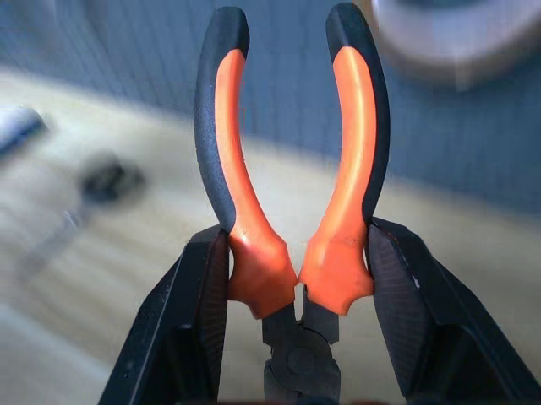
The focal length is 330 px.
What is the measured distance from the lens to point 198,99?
0.093 meters

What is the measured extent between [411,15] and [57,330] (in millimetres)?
325

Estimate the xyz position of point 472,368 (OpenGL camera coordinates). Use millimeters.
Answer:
(38, -30, -60)

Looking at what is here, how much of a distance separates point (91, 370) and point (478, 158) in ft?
1.063

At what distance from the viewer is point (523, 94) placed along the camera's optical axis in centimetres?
20.4

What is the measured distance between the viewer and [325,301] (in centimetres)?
8.8

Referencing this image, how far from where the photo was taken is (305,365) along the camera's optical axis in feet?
0.276

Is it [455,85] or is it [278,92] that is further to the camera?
[278,92]

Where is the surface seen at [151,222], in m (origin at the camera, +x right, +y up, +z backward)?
(-0.103, -0.018, -0.300)

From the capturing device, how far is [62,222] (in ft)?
1.002

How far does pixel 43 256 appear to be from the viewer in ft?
0.940

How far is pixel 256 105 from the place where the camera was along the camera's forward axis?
0.308 meters

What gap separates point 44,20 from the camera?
0.344 m

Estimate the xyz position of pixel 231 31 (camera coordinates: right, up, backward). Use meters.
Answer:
(-0.010, 0.048, -0.094)

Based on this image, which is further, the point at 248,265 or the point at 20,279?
the point at 20,279

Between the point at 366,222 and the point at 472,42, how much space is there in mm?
171

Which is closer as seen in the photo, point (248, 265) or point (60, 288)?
point (248, 265)

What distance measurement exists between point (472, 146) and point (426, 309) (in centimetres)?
22.9

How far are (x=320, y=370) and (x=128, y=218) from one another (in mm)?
261

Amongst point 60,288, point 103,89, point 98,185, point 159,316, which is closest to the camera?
point 159,316

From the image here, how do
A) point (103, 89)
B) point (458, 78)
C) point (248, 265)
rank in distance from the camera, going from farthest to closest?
point (103, 89) → point (458, 78) → point (248, 265)

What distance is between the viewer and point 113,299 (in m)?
0.261

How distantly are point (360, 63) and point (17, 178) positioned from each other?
37.8 centimetres
